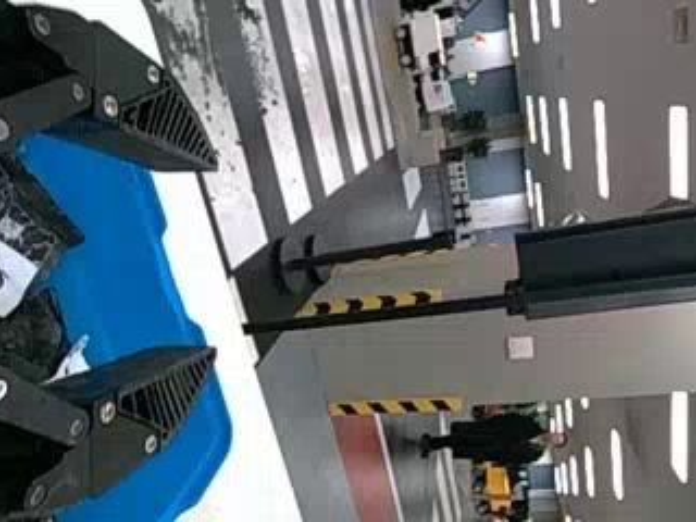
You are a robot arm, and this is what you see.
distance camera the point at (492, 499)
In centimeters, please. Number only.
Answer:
846
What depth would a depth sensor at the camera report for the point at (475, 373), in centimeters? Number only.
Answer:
256
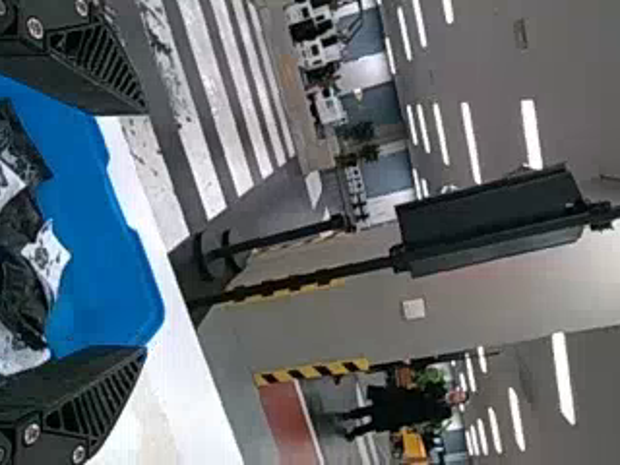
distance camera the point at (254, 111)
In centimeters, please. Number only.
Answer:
454
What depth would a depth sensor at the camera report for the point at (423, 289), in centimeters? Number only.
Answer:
258
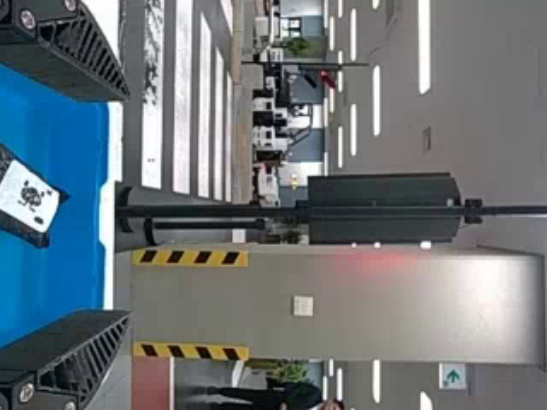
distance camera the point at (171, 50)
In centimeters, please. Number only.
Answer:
329
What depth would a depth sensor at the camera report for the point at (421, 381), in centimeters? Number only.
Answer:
426
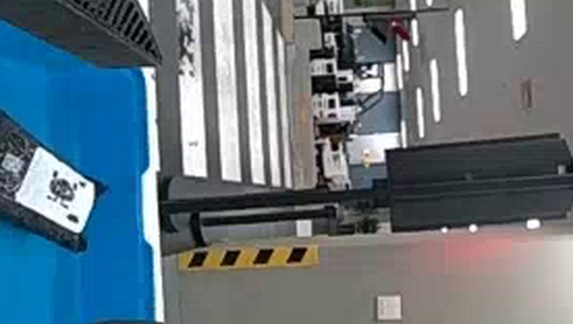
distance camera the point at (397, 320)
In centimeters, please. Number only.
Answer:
235
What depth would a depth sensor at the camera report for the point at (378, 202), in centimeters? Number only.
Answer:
170
